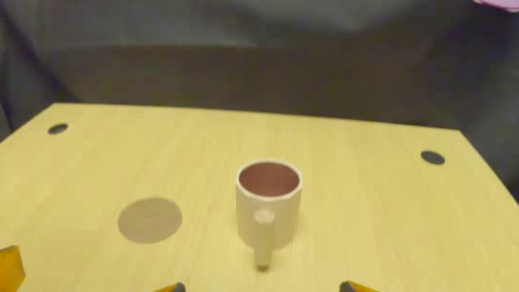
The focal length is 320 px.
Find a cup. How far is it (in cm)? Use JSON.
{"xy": [269, 178], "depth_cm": 40.0}
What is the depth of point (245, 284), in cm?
33.9
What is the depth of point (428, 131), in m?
0.68
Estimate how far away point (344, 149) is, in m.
0.59
